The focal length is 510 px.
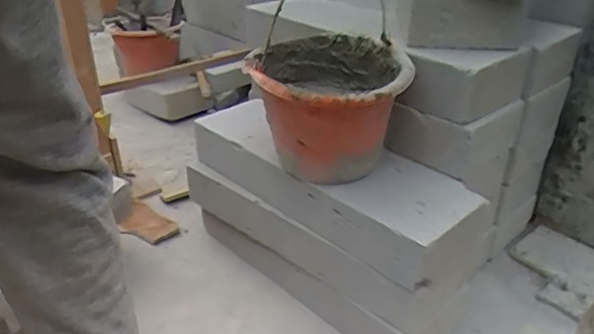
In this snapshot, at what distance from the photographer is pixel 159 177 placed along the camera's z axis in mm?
1527

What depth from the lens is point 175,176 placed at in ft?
4.99

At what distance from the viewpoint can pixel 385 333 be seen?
917 mm

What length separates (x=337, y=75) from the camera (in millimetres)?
1019

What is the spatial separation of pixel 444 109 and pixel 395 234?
0.906 ft

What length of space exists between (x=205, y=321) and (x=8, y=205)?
800 millimetres

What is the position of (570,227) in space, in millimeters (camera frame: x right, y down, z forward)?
(684, 151, 1278)

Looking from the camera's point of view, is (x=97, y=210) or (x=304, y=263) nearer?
(x=97, y=210)

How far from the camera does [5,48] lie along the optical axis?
0.823 feet

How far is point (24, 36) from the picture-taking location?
0.851ft

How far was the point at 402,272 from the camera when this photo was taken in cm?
83.9

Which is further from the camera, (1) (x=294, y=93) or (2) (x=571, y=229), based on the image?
(2) (x=571, y=229)

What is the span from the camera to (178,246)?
1.25 meters

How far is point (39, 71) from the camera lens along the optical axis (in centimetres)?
27.2

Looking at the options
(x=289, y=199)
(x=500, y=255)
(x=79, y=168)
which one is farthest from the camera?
(x=500, y=255)

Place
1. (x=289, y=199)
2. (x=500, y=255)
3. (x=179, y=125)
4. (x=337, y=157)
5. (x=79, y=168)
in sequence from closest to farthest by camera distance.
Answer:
(x=79, y=168)
(x=337, y=157)
(x=289, y=199)
(x=500, y=255)
(x=179, y=125)

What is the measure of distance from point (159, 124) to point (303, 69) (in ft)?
3.13

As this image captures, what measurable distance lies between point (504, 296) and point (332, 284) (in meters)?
0.42

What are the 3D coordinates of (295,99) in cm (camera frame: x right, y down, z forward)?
(-0.2, -10.2, 77.8)

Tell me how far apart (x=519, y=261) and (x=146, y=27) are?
146.1 cm

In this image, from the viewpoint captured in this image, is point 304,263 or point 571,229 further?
point 571,229

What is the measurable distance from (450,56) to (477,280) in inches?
22.48

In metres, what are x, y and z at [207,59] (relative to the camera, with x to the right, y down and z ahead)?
(-0.336, -0.406, 1.933)
